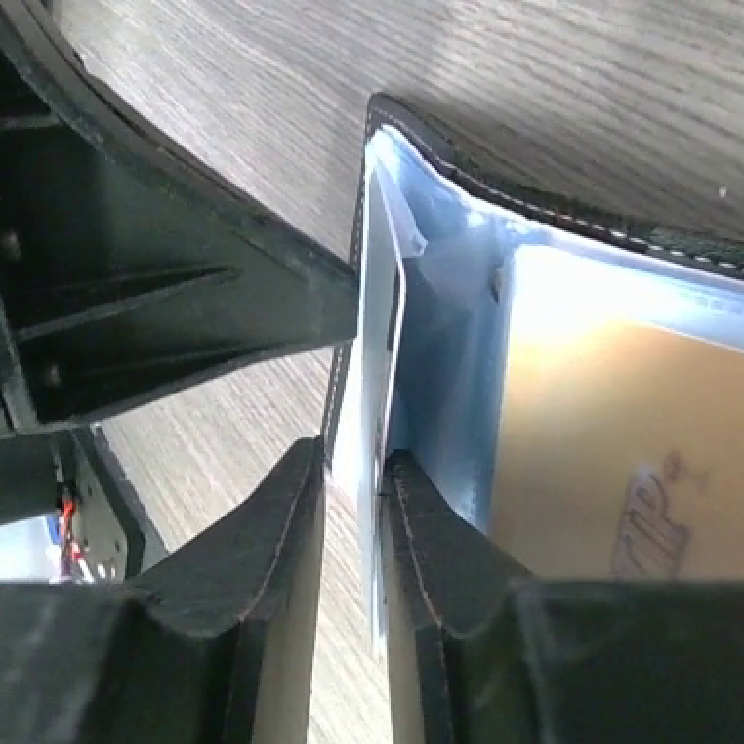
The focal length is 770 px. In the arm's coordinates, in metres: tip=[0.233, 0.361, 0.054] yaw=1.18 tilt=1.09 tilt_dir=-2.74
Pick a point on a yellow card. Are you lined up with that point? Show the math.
Yellow card: at (662, 454)
Going straight down, the gripper lands at: (486, 432)
Gap right in the image ≈ 0.053 m
Gap up in the image ≈ 0.011 m (measured parallel to the ground, though from here the point appears below the landing spot)
Image right, in the arm's axes = (cos(yaw), sin(yaw)) = (cos(1.18), sin(1.18)) = (0.381, 0.925)
Image up, in the arm's axes = (-sin(yaw), cos(yaw)) = (-0.925, 0.381)
Move = gap right * image right + gap up * image up = 0.053 * (0.381, 0.925) + 0.011 * (-0.925, 0.381) = (0.010, 0.053) m
Target = tip + move = (0.233, 0.361) + (0.010, 0.053) = (0.243, 0.414) m
Distance to move = sqrt(0.010^2 + 0.053^2) = 0.054 m
Lined up (within 0.02 m)? 0.054 >= 0.02, so no
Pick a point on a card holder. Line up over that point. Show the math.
Card holder: at (637, 399)
Going straight down, the gripper lands at: (486, 432)
Gap right in the image ≈ 0.048 m
Gap up in the image ≈ 0.019 m
Image right, in the arm's axes = (cos(yaw), sin(yaw)) = (cos(1.18), sin(1.18)) = (0.381, 0.925)
Image up, in the arm's axes = (-sin(yaw), cos(yaw)) = (-0.925, 0.381)
Move = gap right * image right + gap up * image up = 0.048 * (0.381, 0.925) + 0.019 * (-0.925, 0.381) = (0.001, 0.052) m
Target = tip + move = (0.233, 0.361) + (0.001, 0.052) = (0.234, 0.413) m
Distance to move = sqrt(0.001^2 + 0.052^2) = 0.052 m
Lined up already (within 0.02 m)? 0.052 >= 0.02, so no
